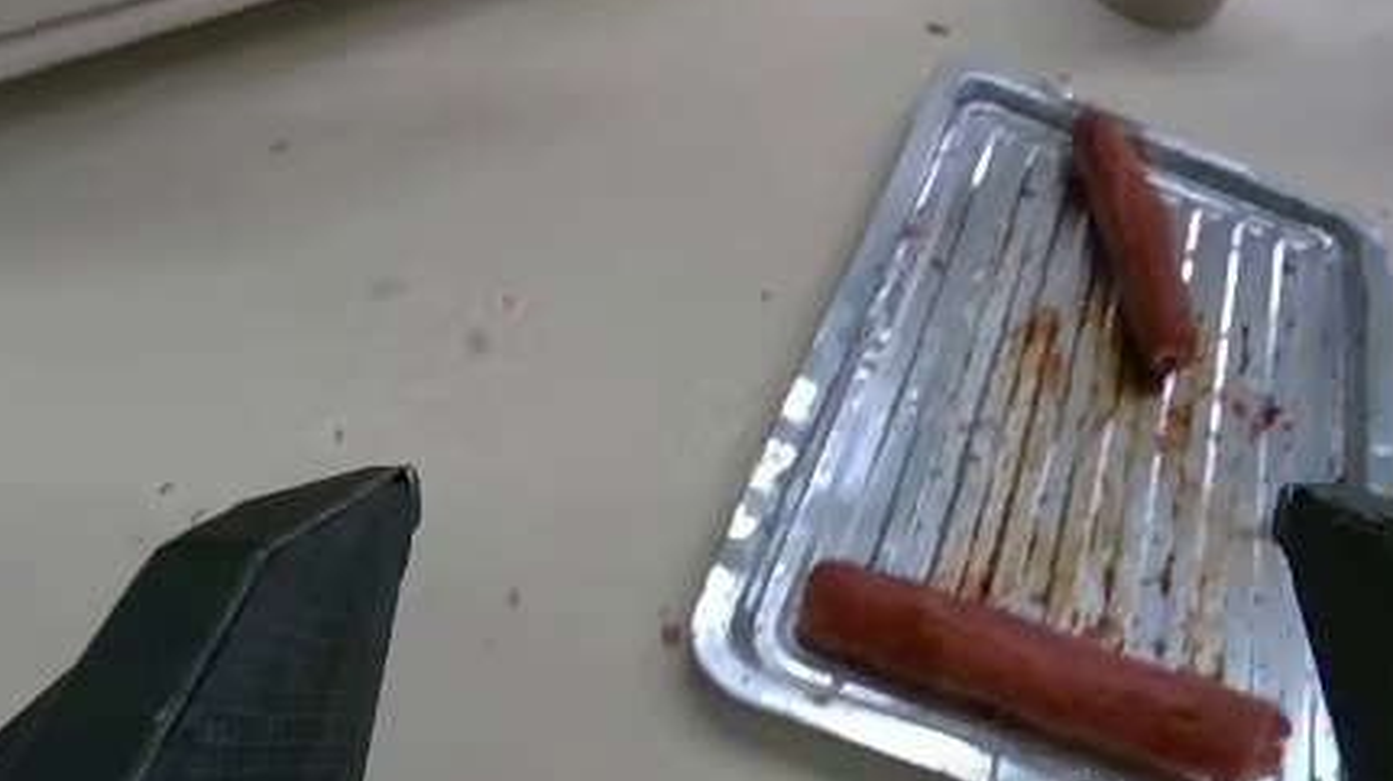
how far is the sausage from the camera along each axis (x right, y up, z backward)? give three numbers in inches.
(3.2, -2.1, -9.2)
